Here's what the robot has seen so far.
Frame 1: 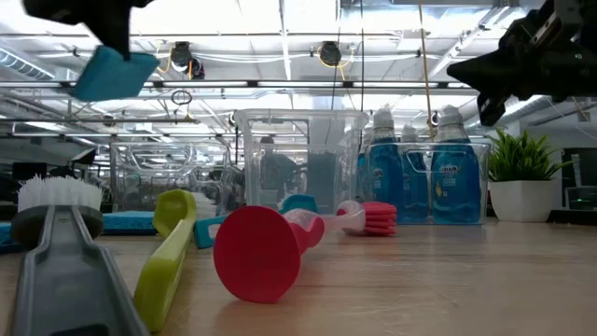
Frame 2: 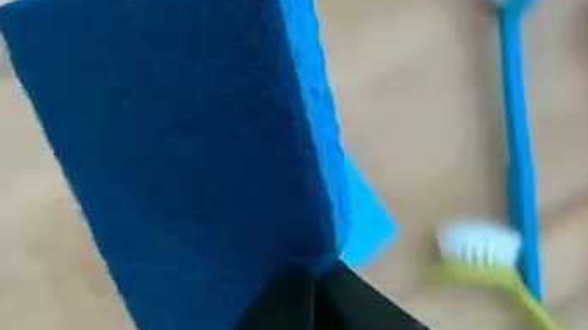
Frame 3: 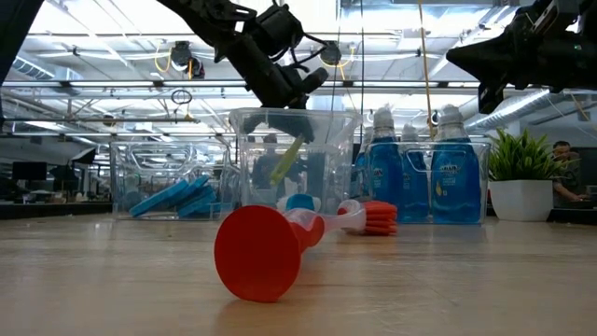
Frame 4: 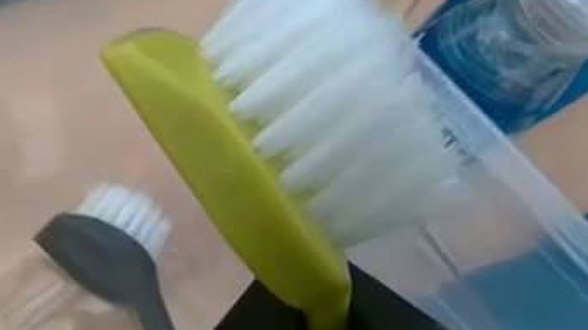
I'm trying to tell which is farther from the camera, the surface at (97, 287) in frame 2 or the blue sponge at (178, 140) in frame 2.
the surface at (97, 287) in frame 2

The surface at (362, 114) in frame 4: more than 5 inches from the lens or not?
no

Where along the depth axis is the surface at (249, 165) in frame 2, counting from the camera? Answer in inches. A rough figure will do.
4 inches

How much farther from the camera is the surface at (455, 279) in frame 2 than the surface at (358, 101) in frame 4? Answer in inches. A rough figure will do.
9 inches

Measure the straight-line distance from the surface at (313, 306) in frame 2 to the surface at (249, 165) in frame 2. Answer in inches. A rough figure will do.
1 inch

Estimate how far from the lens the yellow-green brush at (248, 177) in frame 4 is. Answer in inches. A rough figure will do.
3 inches

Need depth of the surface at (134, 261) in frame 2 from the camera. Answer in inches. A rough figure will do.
4 inches

